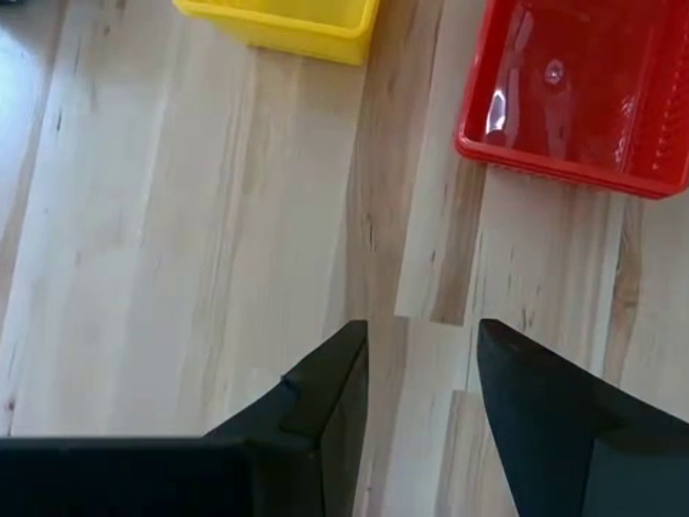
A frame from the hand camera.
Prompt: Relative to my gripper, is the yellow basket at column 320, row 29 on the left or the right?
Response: I'd say left.

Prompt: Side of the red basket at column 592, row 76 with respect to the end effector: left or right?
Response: Right, I think.

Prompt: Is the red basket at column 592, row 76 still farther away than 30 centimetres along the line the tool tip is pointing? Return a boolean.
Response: False

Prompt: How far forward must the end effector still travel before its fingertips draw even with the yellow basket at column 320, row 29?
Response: 18.3 centimetres or so.

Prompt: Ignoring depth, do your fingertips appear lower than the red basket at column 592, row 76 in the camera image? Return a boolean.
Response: True.

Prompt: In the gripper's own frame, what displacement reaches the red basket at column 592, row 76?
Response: The gripper should go 12.1 centimetres to the right, 6.6 centimetres up and 22.3 centimetres forward.

